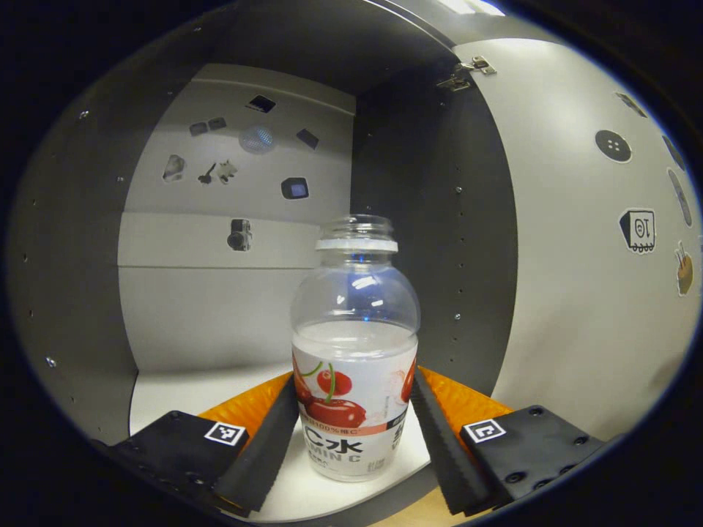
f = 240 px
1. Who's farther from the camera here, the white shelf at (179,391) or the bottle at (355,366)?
white shelf
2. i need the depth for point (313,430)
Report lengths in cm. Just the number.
9.5
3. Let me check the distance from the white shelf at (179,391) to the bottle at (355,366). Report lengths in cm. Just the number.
27.1
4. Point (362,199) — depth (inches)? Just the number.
14.7
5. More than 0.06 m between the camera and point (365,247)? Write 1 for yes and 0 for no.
1
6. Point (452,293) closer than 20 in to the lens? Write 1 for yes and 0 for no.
1
